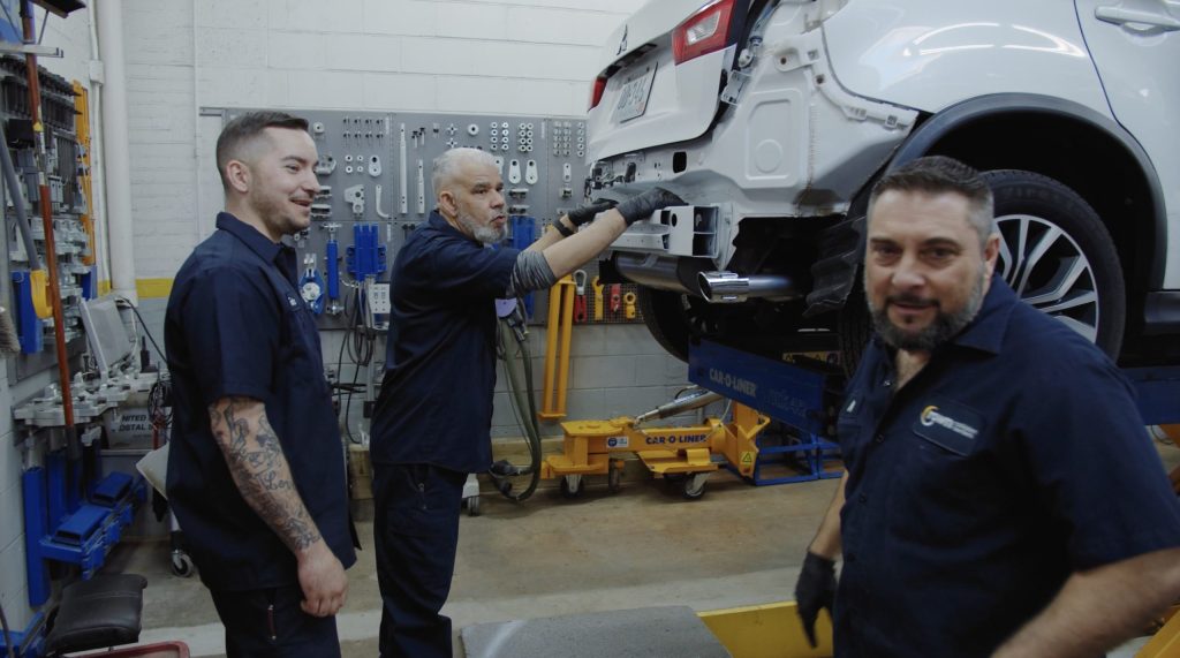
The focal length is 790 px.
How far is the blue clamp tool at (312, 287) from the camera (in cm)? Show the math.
Edges: (305, 254), (319, 314)
Actual span across the view ≈ 39.2 cm
Span in pixels = sqrt((319 - 305)^2 + (314 - 254)^2) = 62 px
Depth = focal length * actual span / span in pixels = 790 * 39.2 / 62 = 499.5 cm
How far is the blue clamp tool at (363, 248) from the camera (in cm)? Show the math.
Edges: (362, 223), (361, 281)
Actual span across the view ≈ 37.3 cm
Span in pixels = sqrt((362 - 361)^2 + (281 - 223)^2) = 58 px
Depth = focal length * actual span / span in pixels = 790 * 37.3 / 58 = 508.1 cm
